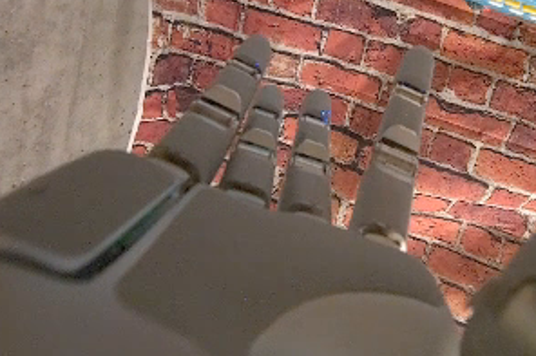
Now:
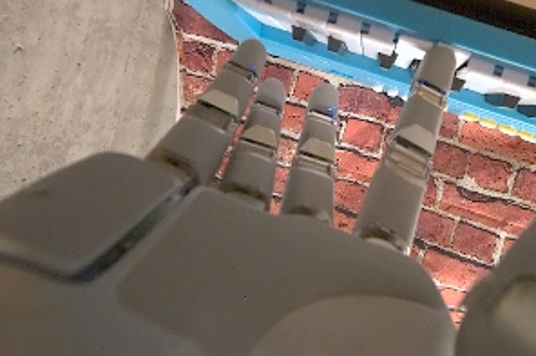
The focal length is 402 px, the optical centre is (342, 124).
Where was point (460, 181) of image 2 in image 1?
[440, 94]
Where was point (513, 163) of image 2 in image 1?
[493, 76]
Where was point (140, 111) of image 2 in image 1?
[109, 14]
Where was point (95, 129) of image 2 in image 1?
[61, 29]
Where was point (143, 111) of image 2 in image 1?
[113, 15]
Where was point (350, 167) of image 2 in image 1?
[331, 79]
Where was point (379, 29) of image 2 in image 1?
out of view
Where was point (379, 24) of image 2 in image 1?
out of view
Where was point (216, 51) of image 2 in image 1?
out of view
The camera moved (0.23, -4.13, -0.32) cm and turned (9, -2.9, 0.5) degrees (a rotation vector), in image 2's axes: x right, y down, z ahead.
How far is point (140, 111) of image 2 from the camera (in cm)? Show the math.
Same point in image 1: (109, 14)
Lens distortion: small, but non-square pixels can throw off triangulation
Depth by eye ≈ 80.8 cm
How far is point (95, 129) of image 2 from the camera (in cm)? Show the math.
Same point in image 1: (61, 29)
Lens distortion: small, but non-square pixels can throw off triangulation
Depth by eye ≈ 68.4 cm
